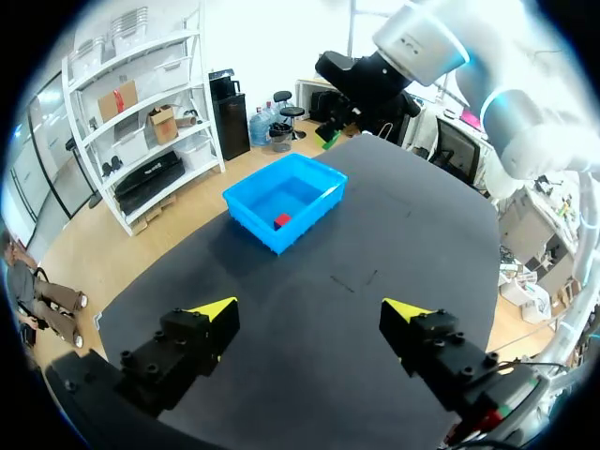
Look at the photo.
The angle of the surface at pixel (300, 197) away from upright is 90°.
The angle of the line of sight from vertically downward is 42°.
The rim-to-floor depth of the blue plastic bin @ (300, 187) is 6.9 cm.
